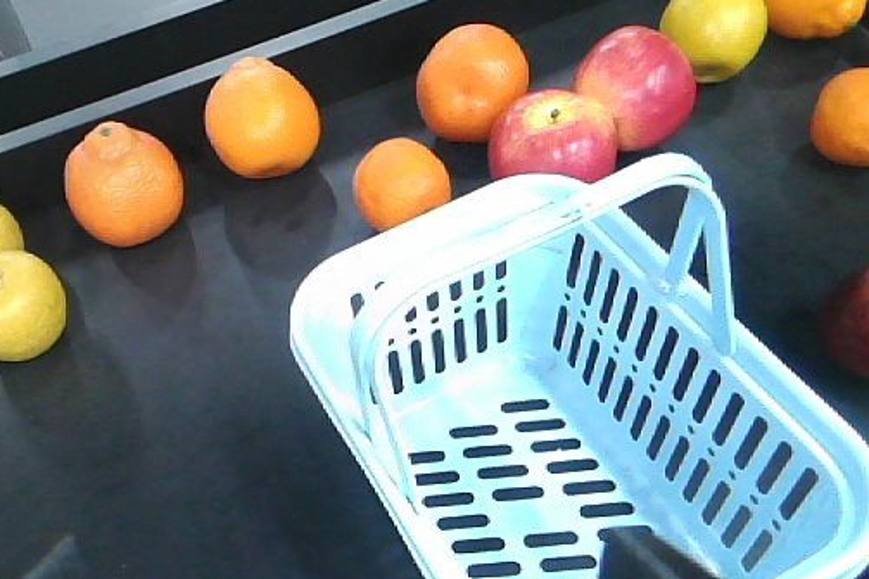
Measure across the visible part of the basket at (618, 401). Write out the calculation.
True span ≈ 19.7 cm
Edge pixels: (400, 531), (744, 328)
Span in the image = sqrt((744 - 400)^2 + (531 - 328)^2) = 399 px
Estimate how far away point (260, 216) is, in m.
0.729
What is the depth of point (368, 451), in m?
0.415
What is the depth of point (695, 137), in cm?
71.2
